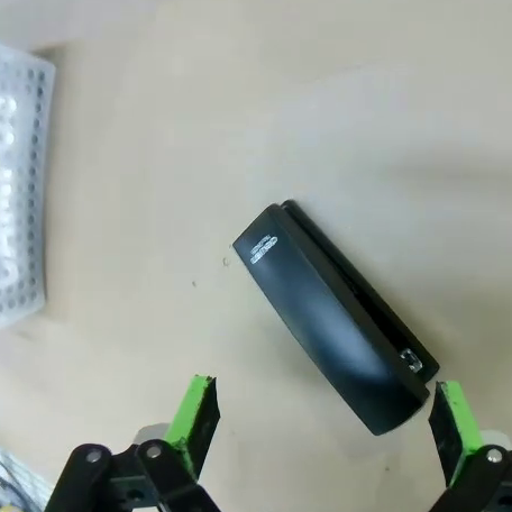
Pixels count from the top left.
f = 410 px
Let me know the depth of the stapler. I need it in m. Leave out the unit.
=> 0.16
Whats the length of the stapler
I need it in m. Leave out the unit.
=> 0.11
